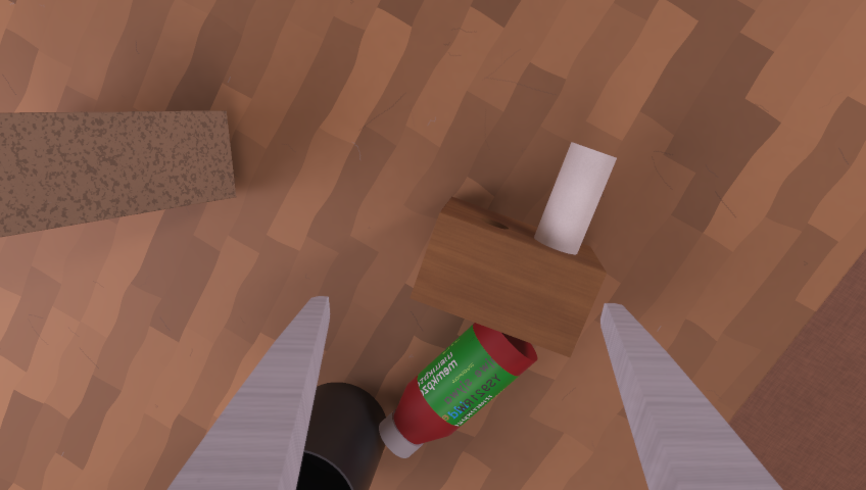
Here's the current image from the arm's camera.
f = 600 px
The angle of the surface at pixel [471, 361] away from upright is 63 degrees.
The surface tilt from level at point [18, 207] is 68 degrees.
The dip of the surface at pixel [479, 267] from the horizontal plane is 0 degrees.
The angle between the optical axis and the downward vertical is 14 degrees.
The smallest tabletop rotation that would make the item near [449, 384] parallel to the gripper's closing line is 47 degrees.
